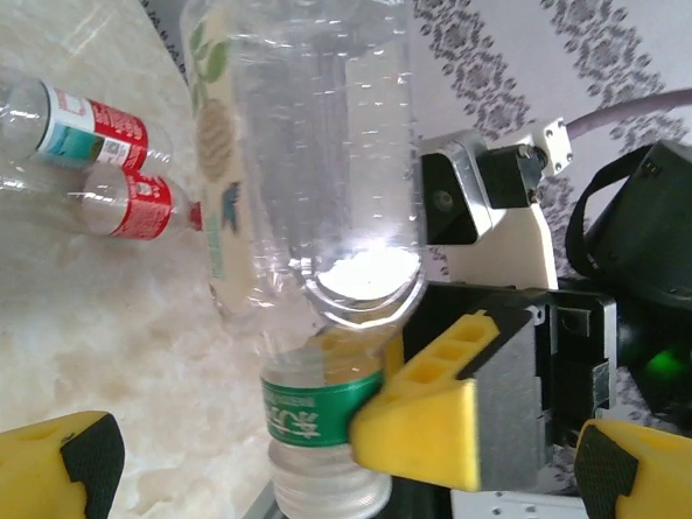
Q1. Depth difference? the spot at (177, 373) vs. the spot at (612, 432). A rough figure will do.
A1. Looks like 324 millimetres.

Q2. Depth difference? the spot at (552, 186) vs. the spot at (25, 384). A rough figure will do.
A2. Looks like 299 millimetres.

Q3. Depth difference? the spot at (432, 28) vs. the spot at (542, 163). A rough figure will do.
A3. Looks like 425 millimetres.

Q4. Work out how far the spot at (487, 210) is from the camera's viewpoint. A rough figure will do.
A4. About 182 millimetres.

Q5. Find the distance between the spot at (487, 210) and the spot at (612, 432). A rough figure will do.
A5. Somewhere around 112 millimetres.

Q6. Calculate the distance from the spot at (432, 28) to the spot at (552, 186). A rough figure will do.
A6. They're about 259 millimetres apart.

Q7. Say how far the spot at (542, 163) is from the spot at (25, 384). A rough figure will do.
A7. They're about 335 millimetres apart.

